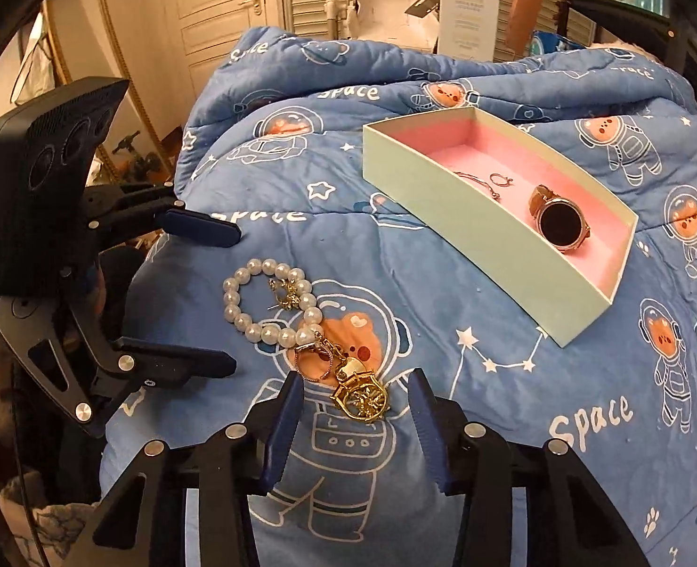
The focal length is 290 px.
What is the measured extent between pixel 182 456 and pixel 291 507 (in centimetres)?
5.4

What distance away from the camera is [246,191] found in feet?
0.70

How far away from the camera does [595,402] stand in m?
0.11

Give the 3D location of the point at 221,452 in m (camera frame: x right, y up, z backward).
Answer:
(-0.035, -0.045, -0.063)

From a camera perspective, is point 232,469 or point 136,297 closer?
point 232,469

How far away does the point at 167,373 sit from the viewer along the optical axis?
0.10 m

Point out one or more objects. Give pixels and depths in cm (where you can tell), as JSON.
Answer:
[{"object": "watch", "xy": [561, 225], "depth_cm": 17.1}, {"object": "gold openwork ring", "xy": [361, 395]}, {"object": "thin ring", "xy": [314, 364]}, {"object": "fine chain", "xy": [480, 184]}, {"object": "pale green box", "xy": [499, 248], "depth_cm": 14.8}]

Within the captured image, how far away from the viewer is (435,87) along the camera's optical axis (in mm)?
284

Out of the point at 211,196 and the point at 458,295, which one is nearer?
the point at 458,295

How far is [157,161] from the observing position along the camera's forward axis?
62.61 inches

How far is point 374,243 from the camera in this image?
0.18 meters

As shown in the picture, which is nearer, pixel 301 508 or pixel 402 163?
pixel 301 508

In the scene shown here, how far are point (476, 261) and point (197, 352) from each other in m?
0.16

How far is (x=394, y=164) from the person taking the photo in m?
0.19

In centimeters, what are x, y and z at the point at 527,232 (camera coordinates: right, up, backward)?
(9.1, 2.8, -12.6)

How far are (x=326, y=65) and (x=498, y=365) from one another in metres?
0.35

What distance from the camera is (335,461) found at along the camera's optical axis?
0.10 metres

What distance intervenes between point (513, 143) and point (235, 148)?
0.29 metres
